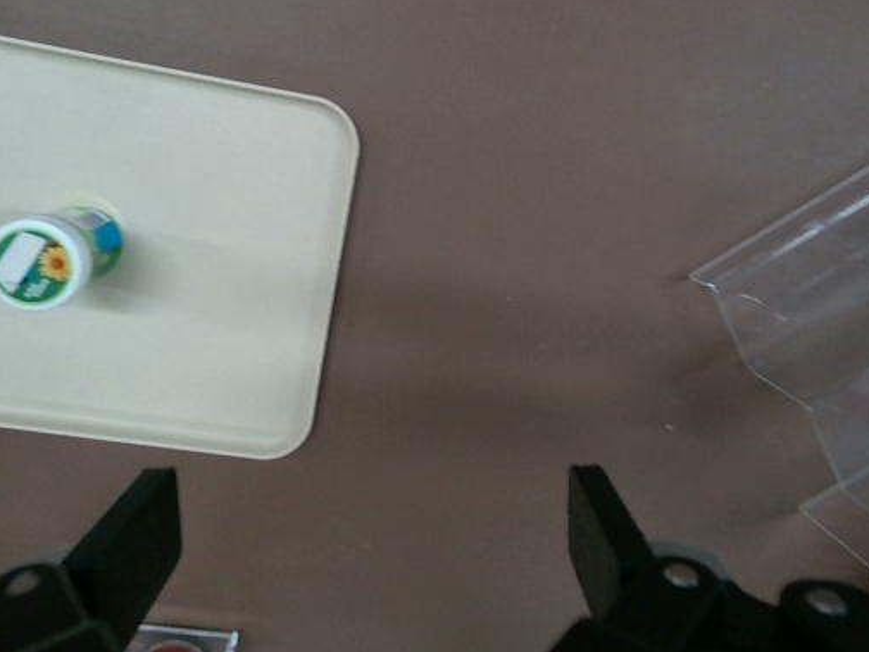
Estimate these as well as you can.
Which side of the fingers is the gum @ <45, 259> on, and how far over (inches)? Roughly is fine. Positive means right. -8
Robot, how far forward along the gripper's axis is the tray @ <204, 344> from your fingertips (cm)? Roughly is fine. 32
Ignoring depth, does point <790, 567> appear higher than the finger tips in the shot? no
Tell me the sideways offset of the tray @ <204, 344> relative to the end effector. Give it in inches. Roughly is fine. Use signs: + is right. -6
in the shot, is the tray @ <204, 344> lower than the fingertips no
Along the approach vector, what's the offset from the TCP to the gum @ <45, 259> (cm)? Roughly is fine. 23
